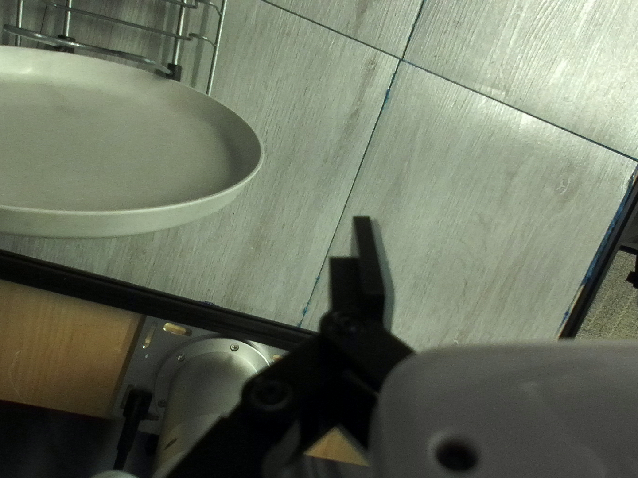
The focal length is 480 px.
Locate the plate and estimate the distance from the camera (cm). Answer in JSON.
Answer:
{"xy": [75, 133], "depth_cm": 34.5}

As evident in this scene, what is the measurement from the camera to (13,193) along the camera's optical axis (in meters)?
0.262

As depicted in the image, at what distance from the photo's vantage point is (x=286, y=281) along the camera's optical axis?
1.659ft

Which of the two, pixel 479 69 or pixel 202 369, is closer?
pixel 202 369

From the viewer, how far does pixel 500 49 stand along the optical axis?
47.7 cm

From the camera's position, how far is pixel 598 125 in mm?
516

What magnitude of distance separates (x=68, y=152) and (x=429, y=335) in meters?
0.413

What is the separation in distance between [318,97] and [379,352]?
39.7cm

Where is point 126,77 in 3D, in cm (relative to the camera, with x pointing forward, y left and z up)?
(42.6, 17.2, 14.5)

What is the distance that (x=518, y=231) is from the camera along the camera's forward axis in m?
0.534

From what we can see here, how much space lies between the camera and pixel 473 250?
53.2 centimetres

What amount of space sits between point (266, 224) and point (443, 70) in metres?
0.234

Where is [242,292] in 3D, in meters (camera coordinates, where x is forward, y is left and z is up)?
(0.501, 0.080, -0.057)

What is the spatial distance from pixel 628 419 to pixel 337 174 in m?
0.426

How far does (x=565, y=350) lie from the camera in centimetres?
7.9

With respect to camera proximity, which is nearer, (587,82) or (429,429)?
(429,429)

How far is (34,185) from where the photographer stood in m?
0.276
